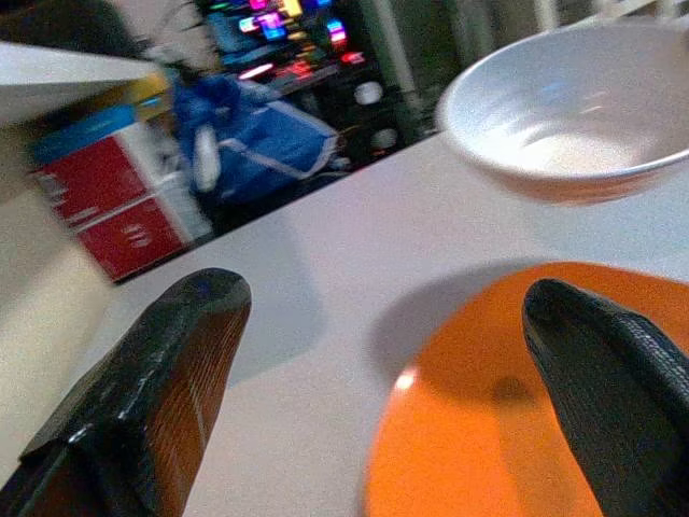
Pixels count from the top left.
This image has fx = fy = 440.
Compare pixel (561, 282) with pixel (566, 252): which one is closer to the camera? Pixel (561, 282).
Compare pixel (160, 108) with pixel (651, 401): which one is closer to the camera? Pixel (651, 401).
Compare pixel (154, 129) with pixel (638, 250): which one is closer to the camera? Pixel (638, 250).
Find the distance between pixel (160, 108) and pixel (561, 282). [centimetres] 92.4 cm.
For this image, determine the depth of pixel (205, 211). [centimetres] 81.7 cm.
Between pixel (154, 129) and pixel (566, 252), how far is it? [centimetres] 83.1 cm.
